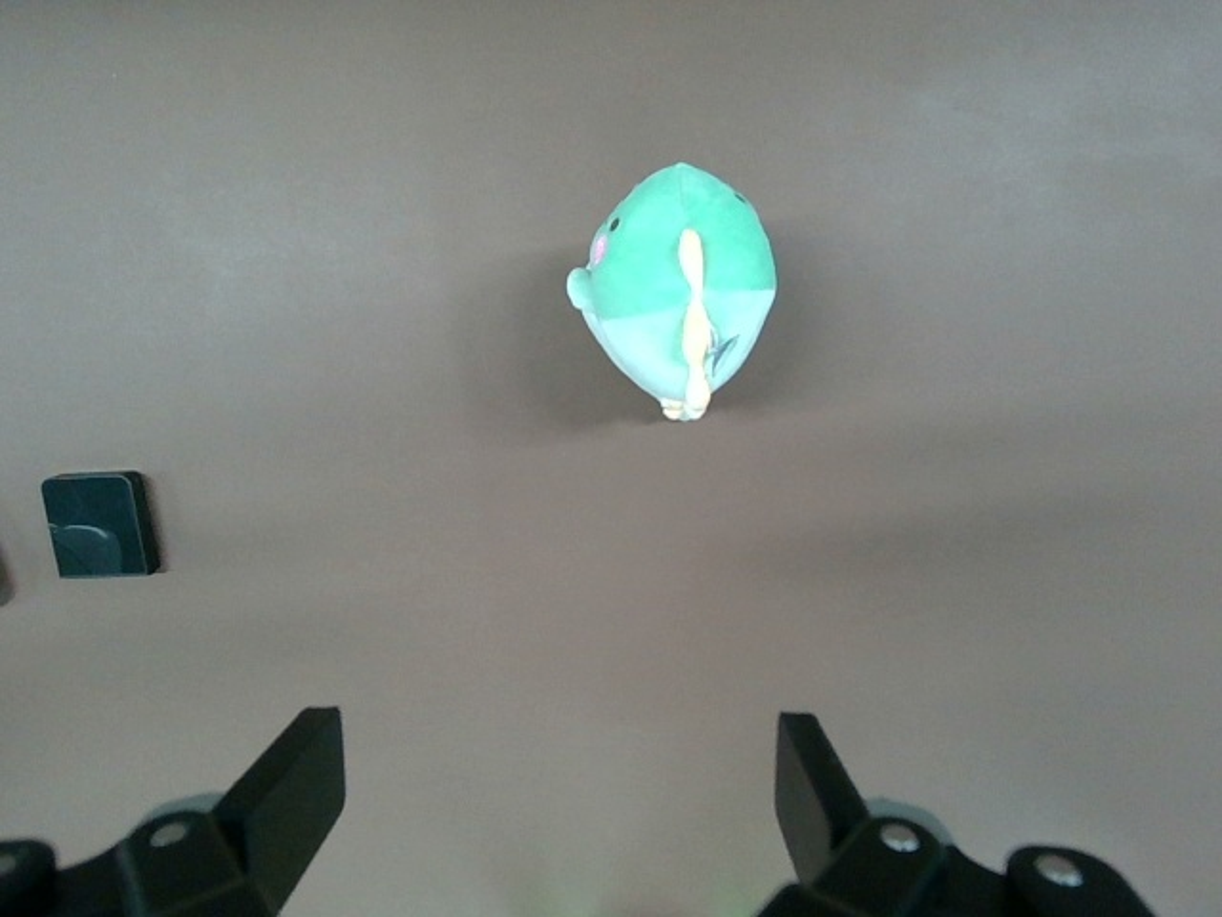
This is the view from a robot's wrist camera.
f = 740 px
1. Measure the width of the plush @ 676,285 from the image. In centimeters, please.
10.7 centimeters
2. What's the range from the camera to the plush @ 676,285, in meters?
0.379 meters
